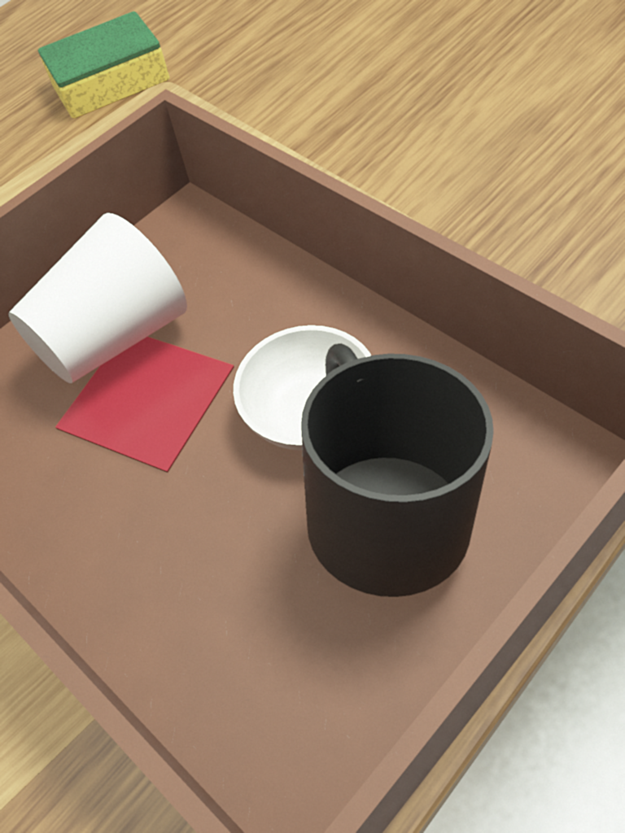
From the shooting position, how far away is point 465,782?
1.12 m

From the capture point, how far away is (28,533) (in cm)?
46.7

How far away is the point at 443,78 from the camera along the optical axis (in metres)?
0.66

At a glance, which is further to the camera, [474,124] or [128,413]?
[474,124]

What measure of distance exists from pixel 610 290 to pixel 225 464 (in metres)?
0.27

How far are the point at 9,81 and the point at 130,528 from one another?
476 millimetres

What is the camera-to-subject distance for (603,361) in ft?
1.39

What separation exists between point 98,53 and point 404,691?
555 mm

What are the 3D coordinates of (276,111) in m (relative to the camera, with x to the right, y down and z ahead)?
(-0.029, -0.246, 0.657)

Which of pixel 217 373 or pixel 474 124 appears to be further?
pixel 474 124

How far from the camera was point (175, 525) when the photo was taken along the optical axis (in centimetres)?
45.9

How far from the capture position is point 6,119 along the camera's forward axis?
2.275ft

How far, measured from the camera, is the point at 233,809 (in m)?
0.38

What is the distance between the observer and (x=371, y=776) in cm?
31.0

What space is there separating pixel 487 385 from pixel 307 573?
0.513ft

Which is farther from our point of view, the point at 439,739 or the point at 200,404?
the point at 200,404

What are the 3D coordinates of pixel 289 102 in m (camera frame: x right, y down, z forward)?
(-0.019, -0.255, 0.662)
